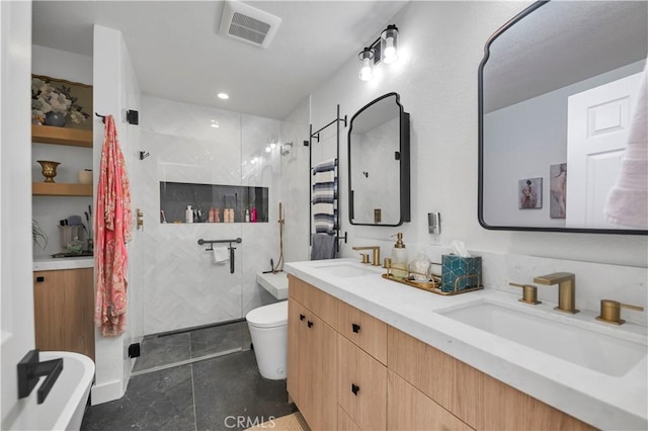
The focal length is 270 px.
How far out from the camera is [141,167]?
2619mm

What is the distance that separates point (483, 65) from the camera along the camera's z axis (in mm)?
1163

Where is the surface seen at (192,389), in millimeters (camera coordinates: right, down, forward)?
(-941, 1246, 1952)

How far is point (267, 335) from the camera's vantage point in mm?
1904

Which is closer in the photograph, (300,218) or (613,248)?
(613,248)

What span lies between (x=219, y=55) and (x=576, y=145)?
7.34ft

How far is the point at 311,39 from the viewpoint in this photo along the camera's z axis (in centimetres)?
189

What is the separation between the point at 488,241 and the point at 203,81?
8.50ft

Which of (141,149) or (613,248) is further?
(141,149)

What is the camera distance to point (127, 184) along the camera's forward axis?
1.89 meters

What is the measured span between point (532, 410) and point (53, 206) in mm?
2966

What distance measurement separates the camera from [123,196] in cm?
183

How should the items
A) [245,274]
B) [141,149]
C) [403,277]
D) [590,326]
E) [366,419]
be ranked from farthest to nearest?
[245,274] > [141,149] > [403,277] > [366,419] > [590,326]

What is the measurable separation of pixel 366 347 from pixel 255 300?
2493 mm

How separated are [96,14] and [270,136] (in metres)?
1.91

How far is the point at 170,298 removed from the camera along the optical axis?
287 cm

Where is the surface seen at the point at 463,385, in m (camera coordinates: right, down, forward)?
(0.35, 0.43, 0.69)

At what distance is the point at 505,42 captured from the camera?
1094mm

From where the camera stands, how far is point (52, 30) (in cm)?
183

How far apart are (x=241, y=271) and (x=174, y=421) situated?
167 cm

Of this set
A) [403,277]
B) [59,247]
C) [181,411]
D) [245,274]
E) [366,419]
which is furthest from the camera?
[245,274]

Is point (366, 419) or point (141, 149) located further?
point (141, 149)

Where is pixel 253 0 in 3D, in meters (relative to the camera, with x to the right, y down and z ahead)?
(-0.40, -1.23, 1.55)
